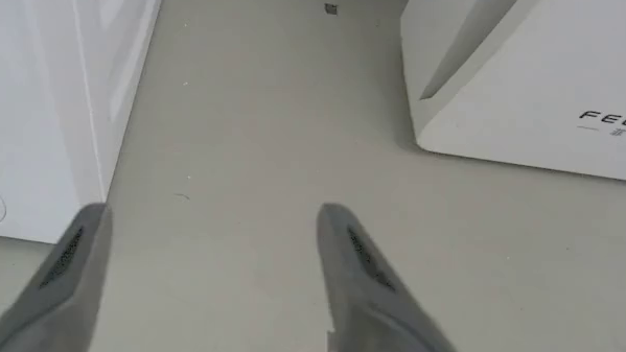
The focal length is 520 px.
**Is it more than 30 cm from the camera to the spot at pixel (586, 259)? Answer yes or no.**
yes

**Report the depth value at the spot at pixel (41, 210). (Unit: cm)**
It's about 34 cm away.

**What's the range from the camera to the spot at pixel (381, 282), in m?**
That's 0.09 m.

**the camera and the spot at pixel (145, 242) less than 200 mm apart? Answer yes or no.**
no

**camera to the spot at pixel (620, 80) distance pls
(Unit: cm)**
Depth: 48 cm.

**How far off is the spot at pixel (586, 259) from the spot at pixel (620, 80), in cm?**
Approximately 18 cm.

